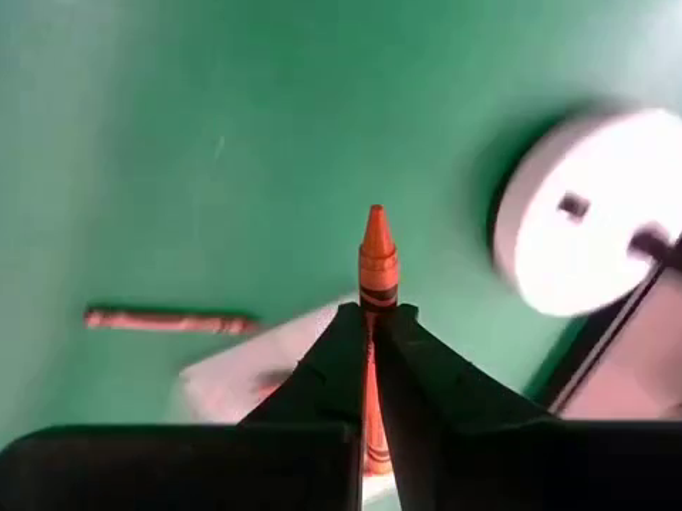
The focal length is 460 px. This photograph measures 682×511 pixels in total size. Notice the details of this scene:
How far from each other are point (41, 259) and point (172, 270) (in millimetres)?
60

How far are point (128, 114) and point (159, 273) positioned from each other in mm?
81

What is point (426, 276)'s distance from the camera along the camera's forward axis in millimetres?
288

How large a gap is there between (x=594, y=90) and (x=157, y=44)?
23.1cm

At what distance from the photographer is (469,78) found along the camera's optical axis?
0.772 ft

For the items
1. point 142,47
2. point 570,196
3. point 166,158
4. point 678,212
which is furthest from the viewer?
point 678,212

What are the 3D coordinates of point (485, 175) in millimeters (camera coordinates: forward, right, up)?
(265, 83, 46)

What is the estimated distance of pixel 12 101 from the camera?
183 millimetres

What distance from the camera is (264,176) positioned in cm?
22.9

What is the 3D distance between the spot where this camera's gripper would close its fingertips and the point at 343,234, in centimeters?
15.1

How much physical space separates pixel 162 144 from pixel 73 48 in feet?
0.16

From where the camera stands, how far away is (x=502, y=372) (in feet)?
1.16

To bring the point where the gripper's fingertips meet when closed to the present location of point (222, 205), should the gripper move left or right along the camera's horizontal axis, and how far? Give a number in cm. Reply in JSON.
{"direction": "left", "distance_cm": 6.8}

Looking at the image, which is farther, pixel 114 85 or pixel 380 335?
pixel 114 85

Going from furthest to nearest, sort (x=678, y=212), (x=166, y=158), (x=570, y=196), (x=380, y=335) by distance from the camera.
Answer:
1. (x=678, y=212)
2. (x=570, y=196)
3. (x=166, y=158)
4. (x=380, y=335)

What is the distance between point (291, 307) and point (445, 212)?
105 mm

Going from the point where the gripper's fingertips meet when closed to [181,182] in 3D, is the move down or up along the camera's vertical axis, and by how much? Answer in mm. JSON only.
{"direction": "up", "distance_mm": 52}

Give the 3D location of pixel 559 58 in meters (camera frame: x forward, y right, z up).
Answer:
(0.245, 0.116, 0.105)

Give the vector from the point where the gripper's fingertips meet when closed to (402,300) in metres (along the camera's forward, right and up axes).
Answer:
(0.182, 0.030, -0.011)

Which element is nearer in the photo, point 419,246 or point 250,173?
point 250,173

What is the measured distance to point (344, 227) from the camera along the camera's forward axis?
255 mm

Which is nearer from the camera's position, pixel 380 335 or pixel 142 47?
pixel 380 335

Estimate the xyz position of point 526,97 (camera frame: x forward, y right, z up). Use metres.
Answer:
(0.249, 0.100, 0.086)

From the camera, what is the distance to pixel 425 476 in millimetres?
72

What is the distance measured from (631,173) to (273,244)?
0.20 m

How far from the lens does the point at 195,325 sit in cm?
25.0

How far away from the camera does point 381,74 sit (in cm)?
22.2
